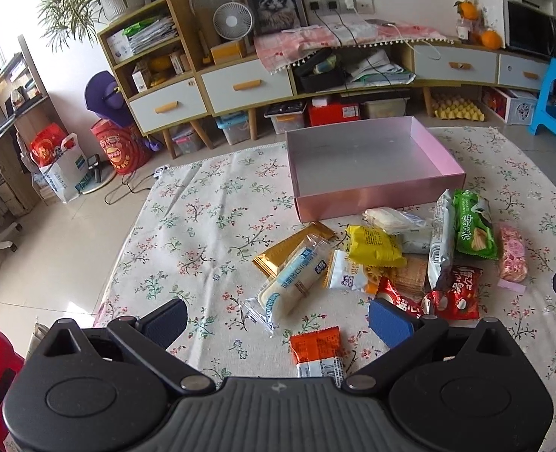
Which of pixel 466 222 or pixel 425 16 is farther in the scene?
pixel 425 16

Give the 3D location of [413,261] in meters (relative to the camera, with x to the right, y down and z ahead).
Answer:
(0.140, 0.035, 0.264)

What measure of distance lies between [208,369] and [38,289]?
1.25 metres

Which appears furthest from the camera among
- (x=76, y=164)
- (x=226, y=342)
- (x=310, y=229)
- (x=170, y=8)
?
(x=76, y=164)

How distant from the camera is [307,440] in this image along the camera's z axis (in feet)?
0.14

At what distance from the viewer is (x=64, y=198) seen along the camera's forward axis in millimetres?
1365

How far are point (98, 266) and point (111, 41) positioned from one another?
37.58 inches

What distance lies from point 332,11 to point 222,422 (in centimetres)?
136.1

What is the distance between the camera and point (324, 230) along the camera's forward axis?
1.105 feet

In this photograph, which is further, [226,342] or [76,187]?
[76,187]

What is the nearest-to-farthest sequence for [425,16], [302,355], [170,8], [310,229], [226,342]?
[302,355]
[226,342]
[310,229]
[170,8]
[425,16]

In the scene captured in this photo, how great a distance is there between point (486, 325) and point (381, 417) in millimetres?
60

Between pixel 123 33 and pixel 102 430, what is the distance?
1312 mm

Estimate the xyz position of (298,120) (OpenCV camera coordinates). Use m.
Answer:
(0.087, -0.453, 1.149)

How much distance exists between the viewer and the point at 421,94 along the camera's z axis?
1070 millimetres

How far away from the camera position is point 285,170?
454 mm

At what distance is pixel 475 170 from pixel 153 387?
0.48 m

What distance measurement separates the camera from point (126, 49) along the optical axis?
2.915 feet

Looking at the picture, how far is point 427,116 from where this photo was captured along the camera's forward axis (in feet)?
3.56

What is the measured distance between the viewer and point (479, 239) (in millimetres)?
240

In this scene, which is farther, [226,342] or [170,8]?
[170,8]

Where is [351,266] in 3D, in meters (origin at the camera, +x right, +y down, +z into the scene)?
(0.072, 0.039, 0.267)

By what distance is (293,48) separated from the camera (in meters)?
0.91
